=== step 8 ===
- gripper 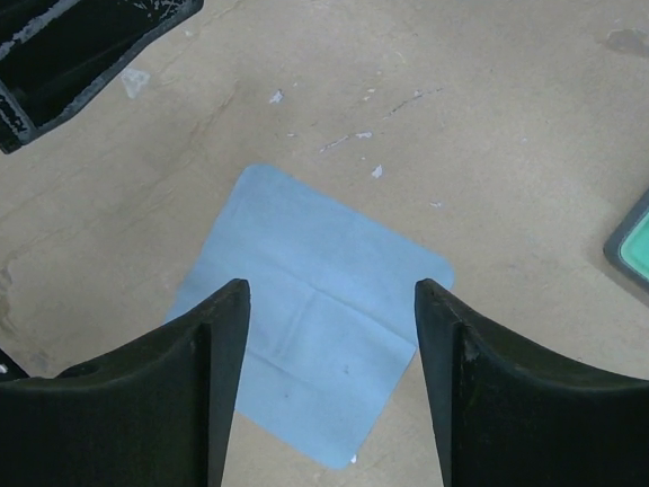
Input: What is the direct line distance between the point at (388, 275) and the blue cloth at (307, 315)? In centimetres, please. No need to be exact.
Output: 5
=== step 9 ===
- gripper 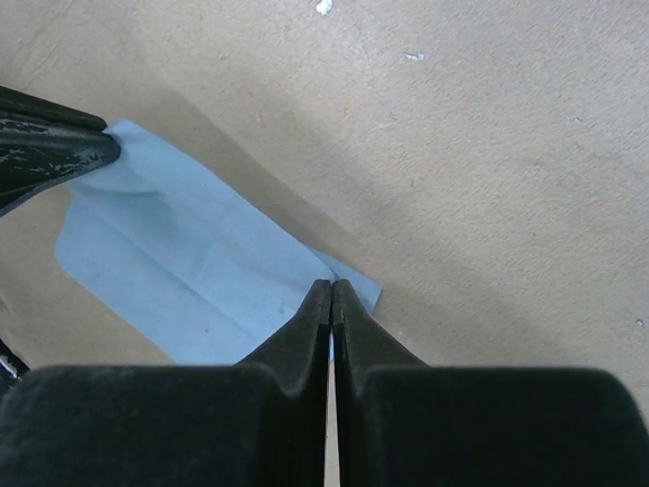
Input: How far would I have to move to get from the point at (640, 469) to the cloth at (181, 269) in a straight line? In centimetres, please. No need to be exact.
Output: 18
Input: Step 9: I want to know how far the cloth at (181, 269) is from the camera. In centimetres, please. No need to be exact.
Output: 19
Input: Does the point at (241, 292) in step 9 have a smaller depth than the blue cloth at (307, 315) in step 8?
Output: Yes
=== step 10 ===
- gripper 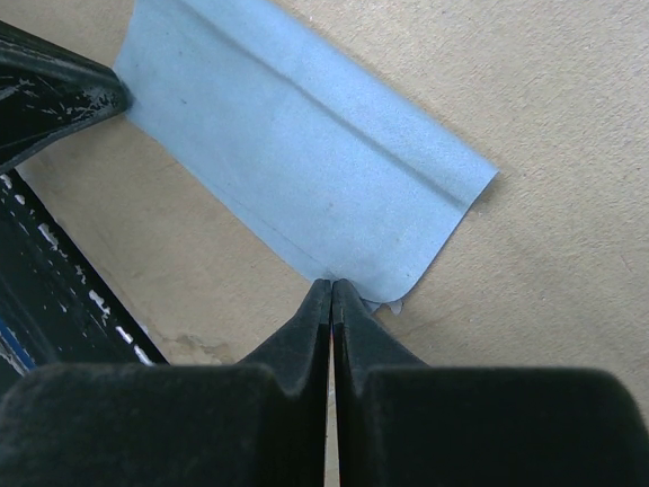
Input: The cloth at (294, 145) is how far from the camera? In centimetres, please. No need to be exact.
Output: 15
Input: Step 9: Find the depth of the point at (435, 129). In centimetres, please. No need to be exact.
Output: 15
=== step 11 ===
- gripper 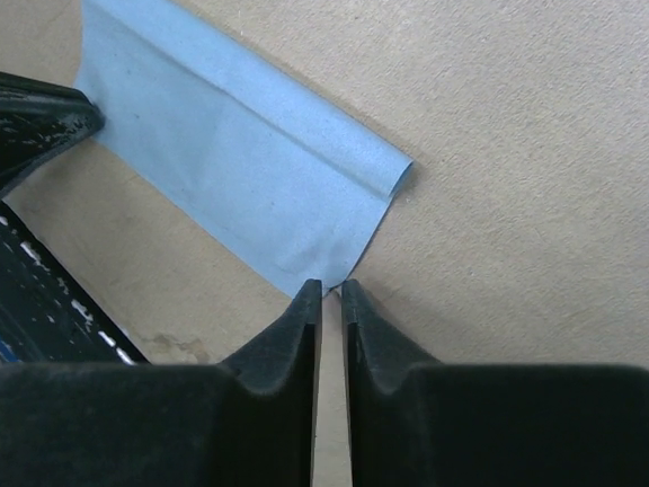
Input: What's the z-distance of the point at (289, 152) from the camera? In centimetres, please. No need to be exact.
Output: 15
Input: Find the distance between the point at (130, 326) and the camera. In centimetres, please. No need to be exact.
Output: 20
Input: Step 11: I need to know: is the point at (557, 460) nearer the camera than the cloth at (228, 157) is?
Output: Yes
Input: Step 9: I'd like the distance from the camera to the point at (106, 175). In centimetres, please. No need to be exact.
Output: 18
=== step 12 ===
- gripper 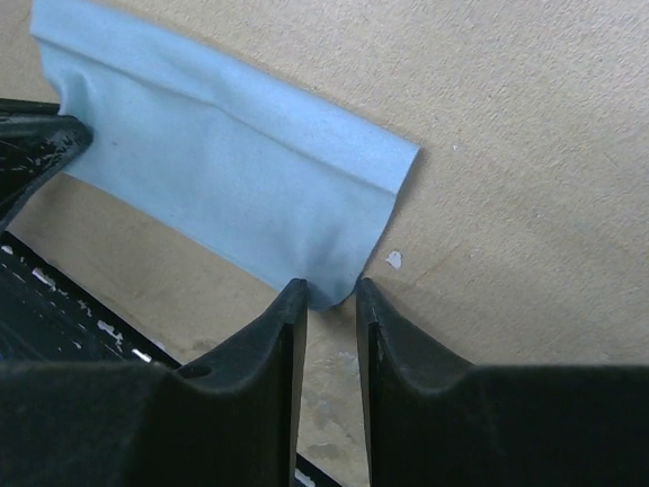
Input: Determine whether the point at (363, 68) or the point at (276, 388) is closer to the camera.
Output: point at (276, 388)
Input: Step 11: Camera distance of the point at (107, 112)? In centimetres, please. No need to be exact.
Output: 18
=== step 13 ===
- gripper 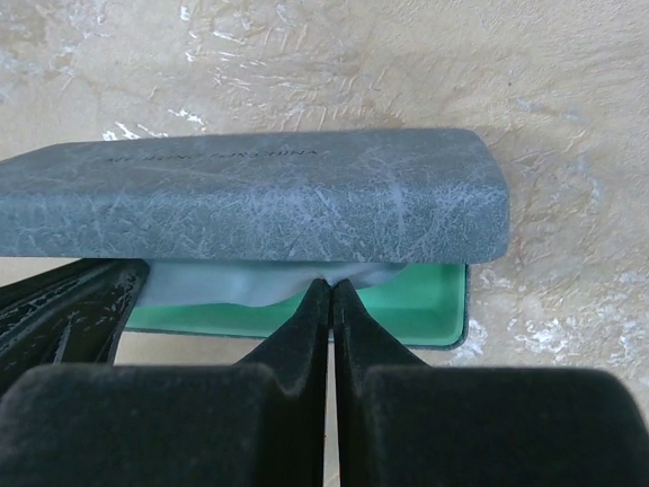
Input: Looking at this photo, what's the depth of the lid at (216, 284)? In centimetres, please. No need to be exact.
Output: 17
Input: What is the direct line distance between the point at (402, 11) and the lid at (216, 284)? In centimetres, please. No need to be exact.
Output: 12
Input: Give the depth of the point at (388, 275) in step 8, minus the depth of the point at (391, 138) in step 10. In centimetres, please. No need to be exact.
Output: 12
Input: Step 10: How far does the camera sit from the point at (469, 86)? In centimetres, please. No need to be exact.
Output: 13
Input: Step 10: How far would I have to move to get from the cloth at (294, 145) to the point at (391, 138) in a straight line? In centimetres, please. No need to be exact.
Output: 3
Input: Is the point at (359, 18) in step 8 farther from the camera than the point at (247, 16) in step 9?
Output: Yes
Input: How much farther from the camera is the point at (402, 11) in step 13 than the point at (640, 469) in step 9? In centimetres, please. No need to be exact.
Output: 13
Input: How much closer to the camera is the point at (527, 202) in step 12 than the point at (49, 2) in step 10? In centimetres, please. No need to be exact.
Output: 5
